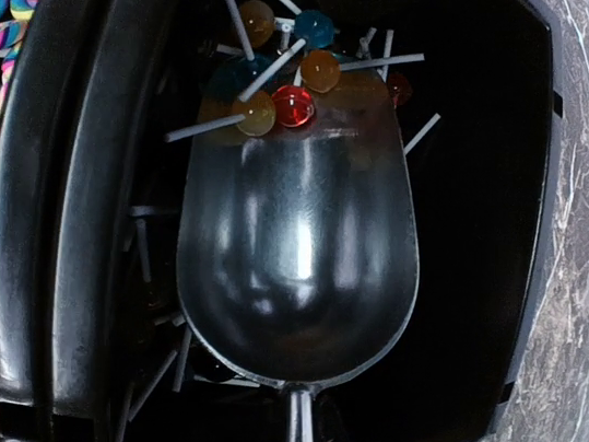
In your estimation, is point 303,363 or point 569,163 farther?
point 569,163

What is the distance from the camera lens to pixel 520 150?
9.7 cm

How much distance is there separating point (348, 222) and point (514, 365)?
67 millimetres

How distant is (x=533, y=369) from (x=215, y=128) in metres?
0.294

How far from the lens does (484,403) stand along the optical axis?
94 millimetres

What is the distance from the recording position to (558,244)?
0.247 metres

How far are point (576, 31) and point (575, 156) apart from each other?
0.145 metres

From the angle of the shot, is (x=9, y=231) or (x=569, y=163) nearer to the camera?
(x=9, y=231)

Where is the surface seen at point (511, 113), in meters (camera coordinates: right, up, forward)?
(0.068, 0.034, 0.101)

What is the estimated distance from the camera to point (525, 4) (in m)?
0.087

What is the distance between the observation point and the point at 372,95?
124 mm

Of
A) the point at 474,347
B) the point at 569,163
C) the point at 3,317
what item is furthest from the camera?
the point at 569,163

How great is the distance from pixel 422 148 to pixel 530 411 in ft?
0.892

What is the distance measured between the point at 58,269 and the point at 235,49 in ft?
0.336

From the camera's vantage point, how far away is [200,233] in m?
0.102

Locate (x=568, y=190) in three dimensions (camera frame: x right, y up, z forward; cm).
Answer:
(22.7, 2.5, 25.2)

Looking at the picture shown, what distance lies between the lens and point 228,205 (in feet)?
0.356

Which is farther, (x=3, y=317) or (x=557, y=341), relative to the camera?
(x=557, y=341)

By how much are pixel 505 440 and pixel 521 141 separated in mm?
268

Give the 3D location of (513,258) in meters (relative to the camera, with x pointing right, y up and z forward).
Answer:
(0.063, -0.011, 0.096)

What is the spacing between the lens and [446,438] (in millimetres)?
102

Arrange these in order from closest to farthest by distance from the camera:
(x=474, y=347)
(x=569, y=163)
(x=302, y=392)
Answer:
(x=302, y=392) < (x=474, y=347) < (x=569, y=163)

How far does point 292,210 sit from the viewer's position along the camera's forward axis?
0.369 feet
